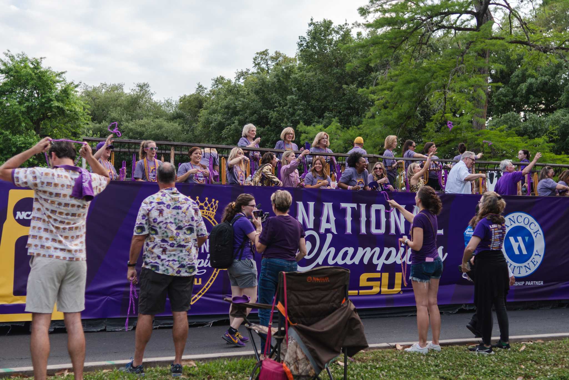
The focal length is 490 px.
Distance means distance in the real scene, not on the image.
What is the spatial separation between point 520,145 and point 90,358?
15.5 metres

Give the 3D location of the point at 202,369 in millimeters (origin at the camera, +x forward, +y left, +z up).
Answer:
(4750, 802, -1751)

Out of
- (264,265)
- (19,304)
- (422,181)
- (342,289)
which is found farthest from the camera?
(422,181)

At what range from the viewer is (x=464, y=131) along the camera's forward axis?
17.3 metres

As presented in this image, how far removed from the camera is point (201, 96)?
5134cm

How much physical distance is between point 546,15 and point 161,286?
22539 mm

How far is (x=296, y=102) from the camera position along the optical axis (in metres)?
31.8

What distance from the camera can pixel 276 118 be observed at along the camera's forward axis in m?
32.0

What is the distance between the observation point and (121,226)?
7.00 meters

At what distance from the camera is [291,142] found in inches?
368

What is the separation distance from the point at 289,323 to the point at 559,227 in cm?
762

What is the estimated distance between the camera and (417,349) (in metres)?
5.75

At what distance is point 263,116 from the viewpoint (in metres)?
34.0

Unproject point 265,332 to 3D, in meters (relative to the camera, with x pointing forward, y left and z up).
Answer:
(4.32, 0.17, -1.26)

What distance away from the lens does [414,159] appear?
9312 millimetres

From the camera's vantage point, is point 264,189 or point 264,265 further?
point 264,189

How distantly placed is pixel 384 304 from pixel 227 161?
359 centimetres

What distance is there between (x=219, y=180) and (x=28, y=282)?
5169 mm

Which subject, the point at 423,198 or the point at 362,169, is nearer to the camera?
the point at 423,198

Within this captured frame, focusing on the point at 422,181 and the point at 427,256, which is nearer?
the point at 427,256

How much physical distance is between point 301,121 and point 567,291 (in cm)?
1945

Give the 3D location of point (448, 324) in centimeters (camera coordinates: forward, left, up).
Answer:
(775, -261, -214)

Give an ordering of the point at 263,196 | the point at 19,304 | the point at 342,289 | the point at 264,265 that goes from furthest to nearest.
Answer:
the point at 263,196
the point at 19,304
the point at 264,265
the point at 342,289
